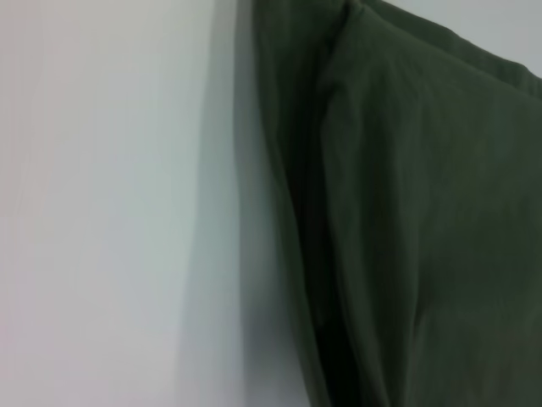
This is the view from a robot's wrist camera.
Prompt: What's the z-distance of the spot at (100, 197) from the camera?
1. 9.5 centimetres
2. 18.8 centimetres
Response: 2.

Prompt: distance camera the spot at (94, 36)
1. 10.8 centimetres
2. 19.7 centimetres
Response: 2.

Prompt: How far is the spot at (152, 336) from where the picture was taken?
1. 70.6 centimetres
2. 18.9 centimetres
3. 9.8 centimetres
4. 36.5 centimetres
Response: 2.

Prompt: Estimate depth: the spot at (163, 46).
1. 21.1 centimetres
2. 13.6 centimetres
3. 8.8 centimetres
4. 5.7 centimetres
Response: 1.

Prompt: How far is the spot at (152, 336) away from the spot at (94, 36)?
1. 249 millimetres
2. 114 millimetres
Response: 2.

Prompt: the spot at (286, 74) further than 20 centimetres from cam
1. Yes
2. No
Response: 1.

